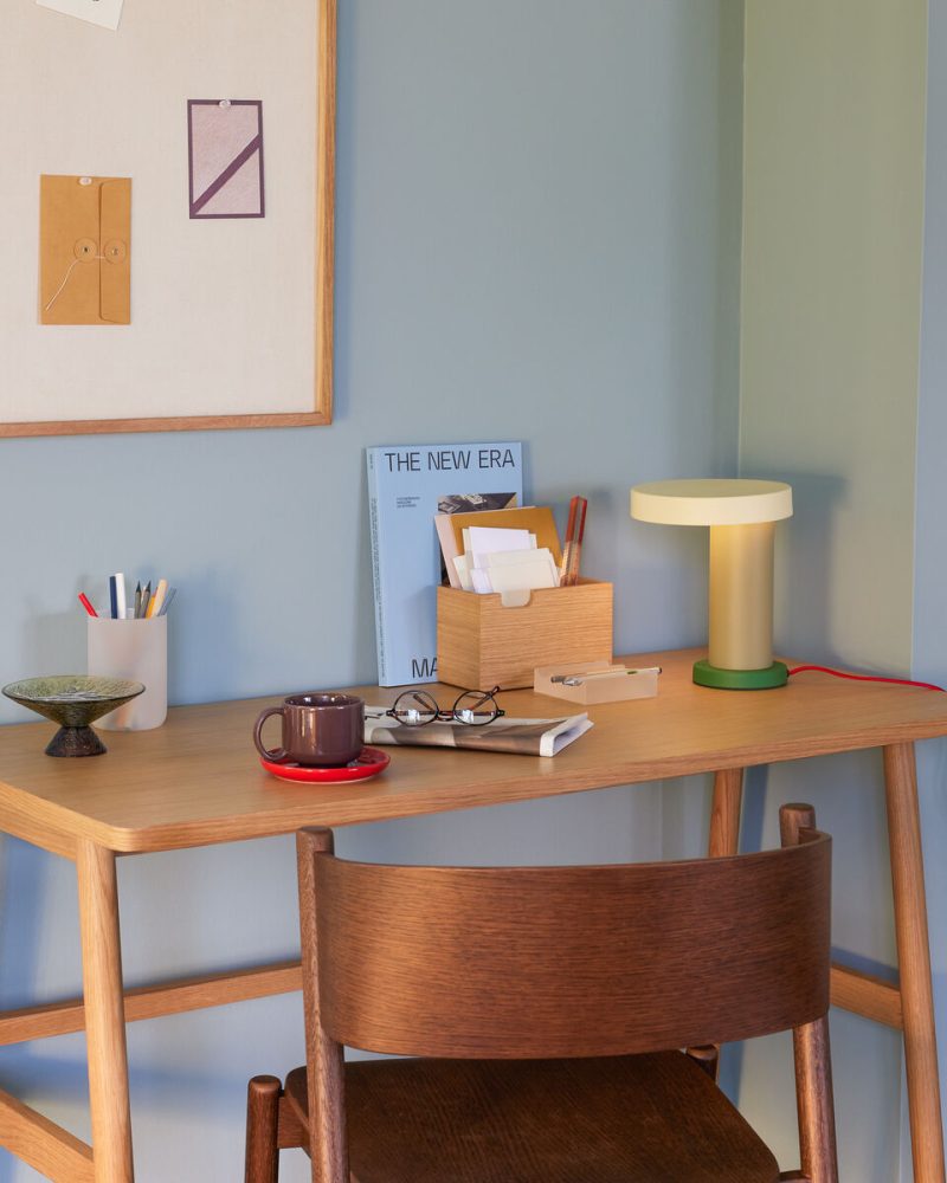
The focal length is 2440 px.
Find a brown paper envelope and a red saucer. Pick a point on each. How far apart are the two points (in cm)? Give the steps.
Brown paper envelope: at (84, 250), depth ≈ 292.1 cm
Red saucer: at (332, 774), depth ≈ 263.6 cm
Offset across the image ≈ 68.3 cm
Depth offset = 292.1 − 263.6 = 28.5 cm
Distance = √(offset across the image² + depth offset²) = √(68.3² + 28.5²) = 74.0 cm
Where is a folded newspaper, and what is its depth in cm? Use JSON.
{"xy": [478, 737], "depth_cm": 277.3}
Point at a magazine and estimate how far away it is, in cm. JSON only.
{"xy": [417, 538], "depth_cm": 318.6}
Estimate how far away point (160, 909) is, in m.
3.105
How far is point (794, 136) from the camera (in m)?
3.301
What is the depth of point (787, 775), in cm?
337.1
